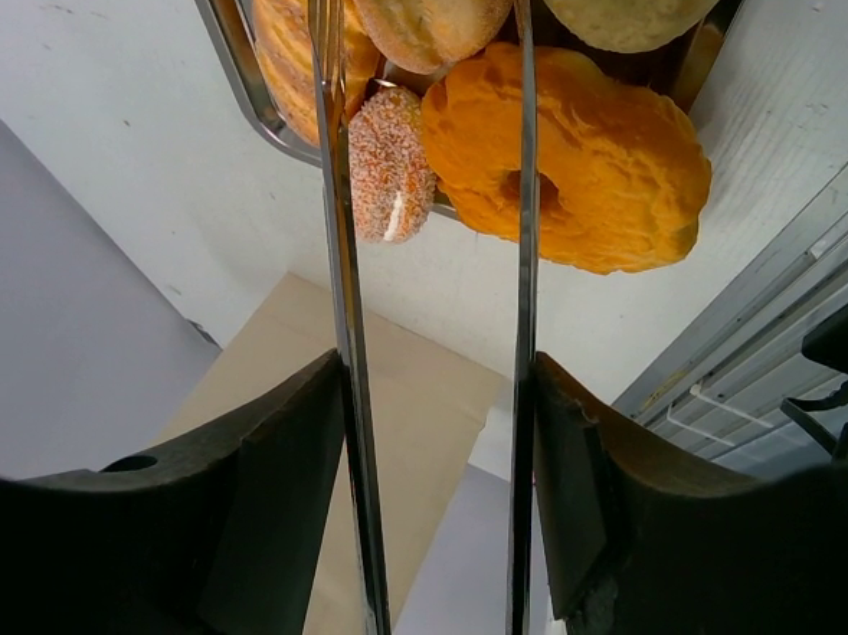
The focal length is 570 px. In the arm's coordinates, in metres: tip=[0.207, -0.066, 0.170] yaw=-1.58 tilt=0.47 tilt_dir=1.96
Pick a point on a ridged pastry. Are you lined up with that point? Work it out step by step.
Ridged pastry: pixel (434, 2)
Spot straight below the gripper: (586, 82)
Gap right in the image ≈ -0.057 m
Gap up in the image ≈ 0.018 m
Image right, in the arm's axes = (cos(yaw), sin(yaw)) = (cos(-1.58), sin(-1.58)) = (-0.009, -1.000)
Image up, in the arm's axes = (-sin(yaw), cos(yaw)) = (1.000, -0.009)
Move = gap right × image right + gap up × image up = -0.057 × (-0.009, -1.000) + 0.018 × (1.000, -0.009) = (0.019, 0.057) m
New position = tip + move = (0.207, -0.066) + (0.019, 0.057) = (0.226, -0.009) m
Distance to move = √(0.019² + 0.057²) = 0.060 m
Lined up (within 0.02 m)? 0.060 ≥ 0.02, so no
